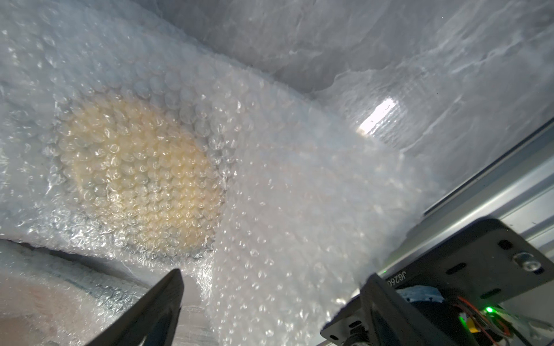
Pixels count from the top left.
Tell me the sideways offset of the bubble wrap sheet seen at 170,161 relative to the end effector. Use a full sentence.
Answer:
Relative to the jaws, the side-to-side position of the bubble wrap sheet seen at 170,161 is 7.7 cm to the left.
What forward distance along the tool axis separates the fingertips from the bubble wrap sheet seen at 170,161? Use a full sentence.
Answer:
The along-axis distance from the fingertips to the bubble wrap sheet seen at 170,161 works out to 6.9 cm.
